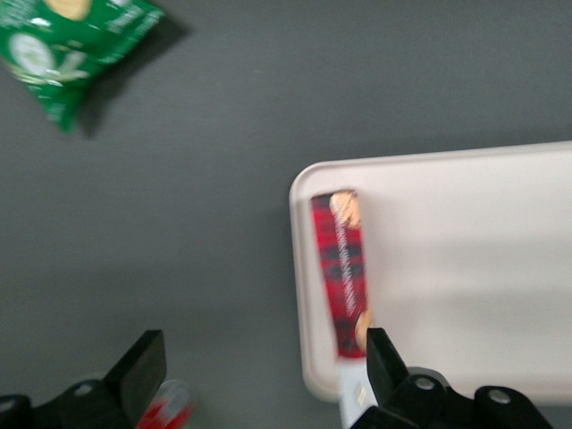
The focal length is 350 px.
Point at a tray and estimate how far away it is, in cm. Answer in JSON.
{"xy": [467, 228], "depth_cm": 34.7}
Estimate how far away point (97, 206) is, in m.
0.392
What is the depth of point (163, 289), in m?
0.397
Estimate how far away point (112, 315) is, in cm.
40.9
